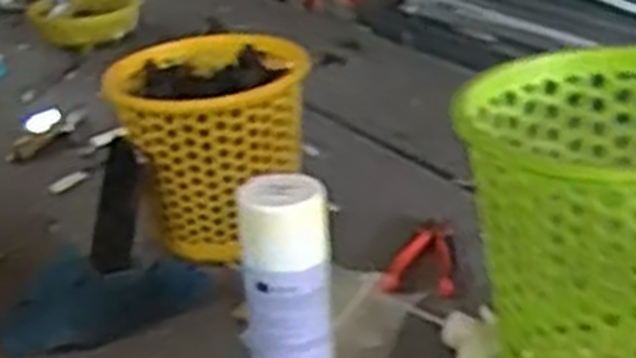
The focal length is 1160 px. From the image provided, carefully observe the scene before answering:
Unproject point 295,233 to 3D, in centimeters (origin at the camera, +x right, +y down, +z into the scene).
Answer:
(-1.7, 4.0, 87.5)

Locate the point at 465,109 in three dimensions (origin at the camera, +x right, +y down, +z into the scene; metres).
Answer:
(0.111, -0.053, 0.898)

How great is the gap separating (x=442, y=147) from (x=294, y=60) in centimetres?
41.7

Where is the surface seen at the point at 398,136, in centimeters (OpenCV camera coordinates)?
(10.7, -5.7, 158.7)

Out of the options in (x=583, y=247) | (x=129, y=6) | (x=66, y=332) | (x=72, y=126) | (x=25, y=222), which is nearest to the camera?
(x=583, y=247)

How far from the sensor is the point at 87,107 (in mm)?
1772

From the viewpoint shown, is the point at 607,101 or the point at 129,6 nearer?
the point at 607,101

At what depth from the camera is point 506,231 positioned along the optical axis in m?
0.949

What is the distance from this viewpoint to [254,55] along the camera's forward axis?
4.150 ft

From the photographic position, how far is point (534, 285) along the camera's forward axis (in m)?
0.938

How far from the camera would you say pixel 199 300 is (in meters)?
1.182

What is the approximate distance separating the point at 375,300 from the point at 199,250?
221 millimetres

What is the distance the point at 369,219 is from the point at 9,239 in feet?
1.416

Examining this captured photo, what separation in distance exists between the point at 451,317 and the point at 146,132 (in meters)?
0.356

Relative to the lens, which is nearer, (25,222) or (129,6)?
(25,222)

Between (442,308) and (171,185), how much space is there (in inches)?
11.97

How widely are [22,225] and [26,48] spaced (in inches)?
36.88

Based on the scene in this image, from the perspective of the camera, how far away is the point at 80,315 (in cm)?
113.0

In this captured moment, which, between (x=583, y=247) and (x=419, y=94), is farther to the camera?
(x=419, y=94)

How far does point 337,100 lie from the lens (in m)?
1.680

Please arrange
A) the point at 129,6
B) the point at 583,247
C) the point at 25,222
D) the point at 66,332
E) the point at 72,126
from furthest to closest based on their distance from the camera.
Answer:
the point at 129,6
the point at 72,126
the point at 25,222
the point at 66,332
the point at 583,247

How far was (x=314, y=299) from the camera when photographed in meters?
0.899

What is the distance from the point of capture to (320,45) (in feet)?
6.619
